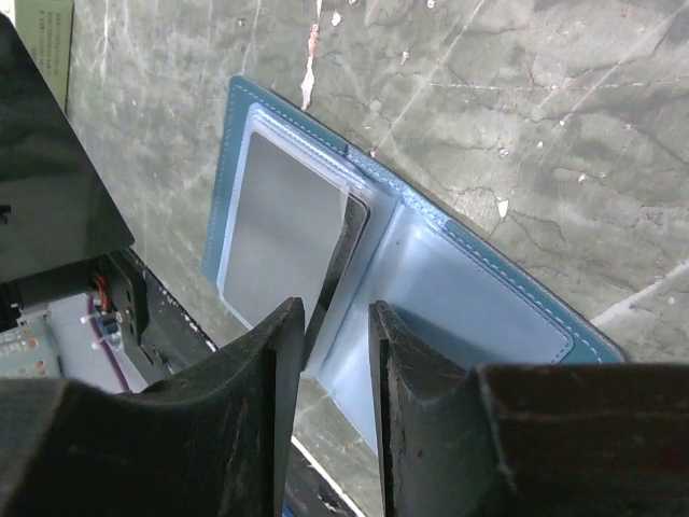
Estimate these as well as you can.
Q1. Advance the TCP 0.35 meters along its approach direction: would it remain short of the small box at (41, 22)?
A1. No.

Q2. Would the gripper have to move left or right to meet the small box?
A2. Left.

